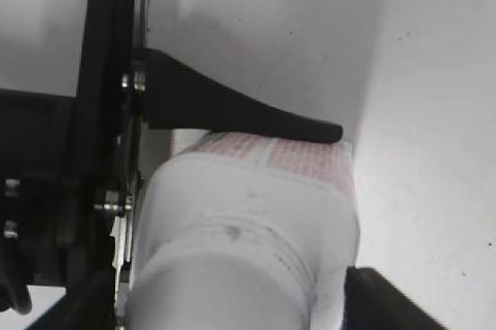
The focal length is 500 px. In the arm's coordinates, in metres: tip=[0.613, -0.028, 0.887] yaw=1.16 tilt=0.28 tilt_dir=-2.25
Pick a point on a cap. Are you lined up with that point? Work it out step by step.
Cap: pixel (217, 328)
Spot straight below the gripper: (230, 306)
Gap right in the image ≈ 0.002 m
Gap up in the image ≈ 0.007 m (as if seen from straight overhead; perspective puts the point's pixel below the landing spot)
Image right, in the arm's axes = (cos(yaw), sin(yaw)) = (cos(1.16), sin(1.16)) = (0.399, 0.917)
Image up, in the arm's axes = (-sin(yaw), cos(yaw)) = (-0.917, 0.399)
Move = gap right × image right + gap up × image up = 0.002 × (0.399, 0.917) + 0.007 × (-0.917, 0.399) = (-0.006, 0.005) m
Target = tip + move = (0.613, -0.028) + (-0.006, 0.005) = (0.607, -0.023) m
Distance to move = √((-0.006)² + 0.005²) = 0.008 m
Lined up (within 0.02 m)? 0.008 < 0.02, so yes
